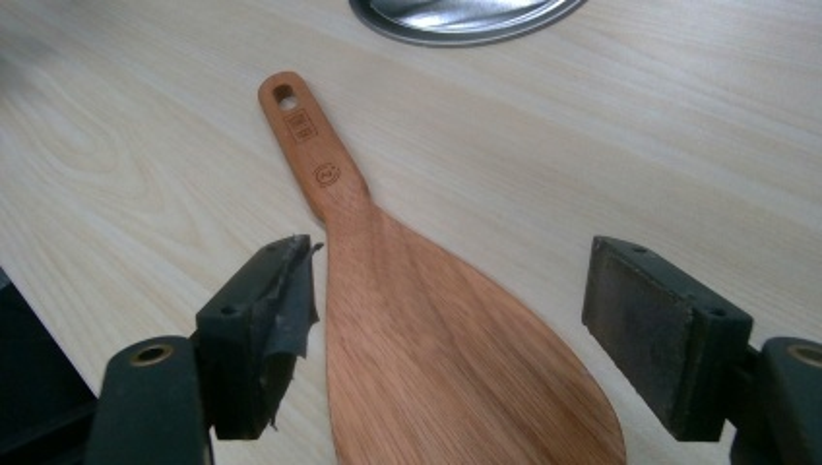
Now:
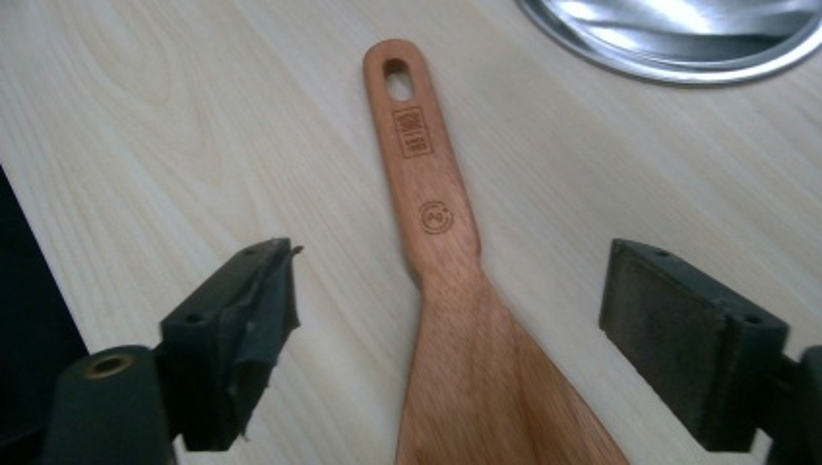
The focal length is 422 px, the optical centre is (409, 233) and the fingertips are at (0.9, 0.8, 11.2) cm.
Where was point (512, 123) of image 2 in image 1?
[380, 102]
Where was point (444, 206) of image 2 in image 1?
[332, 165]
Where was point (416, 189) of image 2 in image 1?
[308, 160]
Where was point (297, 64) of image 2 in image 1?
[211, 114]
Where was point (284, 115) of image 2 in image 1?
[205, 149]
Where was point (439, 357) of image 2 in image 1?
[347, 269]
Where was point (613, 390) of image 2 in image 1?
[499, 259]
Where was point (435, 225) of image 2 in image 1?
[327, 180]
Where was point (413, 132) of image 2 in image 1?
[301, 126]
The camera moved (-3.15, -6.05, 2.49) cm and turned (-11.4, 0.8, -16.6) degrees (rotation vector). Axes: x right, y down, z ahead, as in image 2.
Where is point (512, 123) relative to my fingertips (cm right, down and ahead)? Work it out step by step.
In image 1: (380, 102)
Lens distortion: small
Corrected for the turn = (380, 102) rotated by (11.4, -0.8, 16.6) degrees = (426, -1)
Parallax in y = -1 - 123 = -124 px
Pixels from centre = -1 - 233 = -234 px
Depth = (focal length * move down - pixels from centre * move ahead) / parallax = (422 * (-6.05) - (-234) * 2.49) / (-124) = (-2553.1 - (-582.66)) / (-124) = -1970.44 / (-124) = 15.9 cm
Right of the camera = (x - centre x) * depth / focal length = (512 - 409) * 15.9 / 422 = 3.9 cm
Down from the camera = (y - centre y) * depth / focal length = (123 - 233) * 15.9 / 422 = -4.1 cm
From the fingertips = (right, down, depth) - fingertips = (3.9, -4.1, 15.9) - (0.9, 0.8, 11.2) = (3.0, -4.9, 4.7) cm
Would the fingertips close on that exact spot? no
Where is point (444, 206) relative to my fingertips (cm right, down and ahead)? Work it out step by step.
In image 1: (332, 165)
Lens distortion: small
Corrected for the turn = (332, 165) rotated by (11.4, -0.8, 16.6) degrees = (358, 54)
Parallax in y = 54 - 206 = -152 px
Pixels from centre = 54 - 233 = -179 px
Depth = (focal length * move down - pixels from centre * move ahead) / parallax = (422 * (-6.05) - (-179) * 2.49) / (-152) = (-2553.1 - (-445.71)) / (-152) = -2107.39 / (-152) = 13.9 cm
Right of the camera = (x - centre x) * depth / focal length = (444 - 409) * 13.9 / 422 = 1.2 cm
Down from the camera = (y - centre y) * depth / focal length = (206 - 233) * 13.9 / 422 = -0.9 cm
From the fingertips = (right, down, depth) - fingertips = (1.2, -0.9, 13.9) - (0.9, 0.8, 11.2) = (0.3, -1.7, 2.7) cm
Would the fingertips close on that exact spot? no
